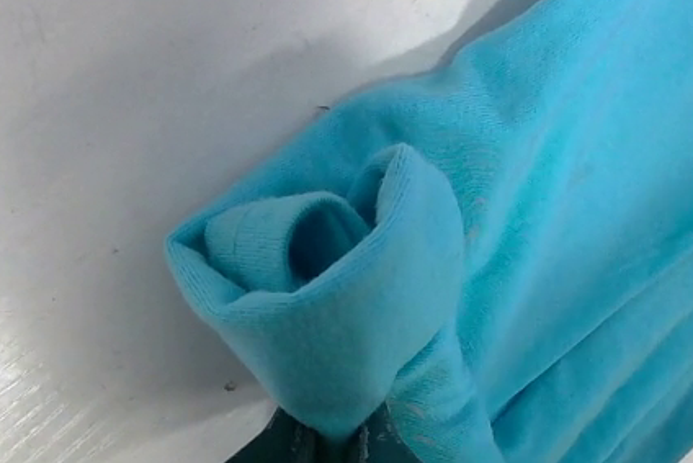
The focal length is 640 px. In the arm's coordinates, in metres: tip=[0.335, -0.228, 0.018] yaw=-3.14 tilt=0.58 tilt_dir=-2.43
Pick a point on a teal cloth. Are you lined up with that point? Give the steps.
Teal cloth: at (558, 246)
Spot straight below the gripper: (332, 382)
Offset right in the image ≈ 0.061 m
Offset up in the image ≈ 0.026 m
Image right, in the arm's axes = (cos(yaw), sin(yaw)) = (cos(-3.14), sin(-3.14)) = (-1.000, -0.002)
Image up, in the arm's axes = (-sin(yaw), cos(yaw)) = (0.002, -1.000)
Move = offset right × image right + offset up × image up = 0.061 × (-1.000, -0.002) + 0.026 × (0.002, -1.000) = (-0.061, -0.026) m
New position = tip + move = (0.335, -0.228) + (-0.061, -0.026) = (0.274, -0.254) m
Length of the move = √((-0.061)² + (-0.026)²) = 0.066 m
Lined up (within 0.02 m)? 0.066 ≥ 0.02, so no
